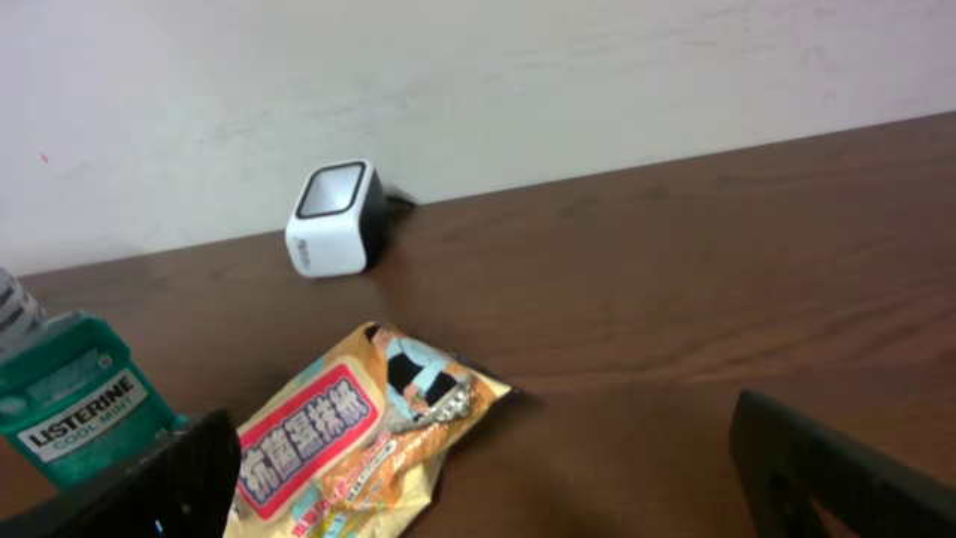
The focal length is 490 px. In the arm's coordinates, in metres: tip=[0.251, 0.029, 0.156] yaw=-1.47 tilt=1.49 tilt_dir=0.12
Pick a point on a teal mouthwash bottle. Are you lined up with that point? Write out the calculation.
Teal mouthwash bottle: at (75, 411)
Where the gripper would land if lowered straight down: below the image
Offset right in the image ~ -0.240 m
Offset up in the image ~ 0.123 m
Image right, in the arm's axes = (cos(yaw), sin(yaw)) = (cos(-1.47), sin(-1.47)) = (0.101, -0.995)
Image up, in the arm's axes = (-sin(yaw), cos(yaw)) = (0.995, 0.101)
Move = offset right * image right + offset up * image up = -0.240 * (0.101, -0.995) + 0.123 * (0.995, 0.101) = (0.098, 0.251) m
New position = tip + move = (0.251, 0.029) + (0.098, 0.251) = (0.349, 0.280) m
Length of the move = sqrt(0.098**2 + 0.251**2) = 0.269 m
Lined up (within 0.02 m)? 0.269 >= 0.02, so no
